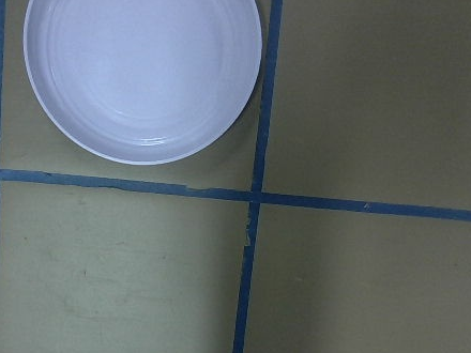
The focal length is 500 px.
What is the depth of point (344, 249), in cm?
46.7
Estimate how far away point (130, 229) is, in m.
0.466
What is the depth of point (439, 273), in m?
0.469
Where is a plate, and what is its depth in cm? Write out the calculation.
Pixel: (145, 43)
Edge pixels: (26, 59), (259, 59)
Apparent size = 259 - 26 = 233 px
True size: about 20.2 cm
Depth = focal length * true size / apparent size = 500 * 20.2 / 233 = 43.3 cm
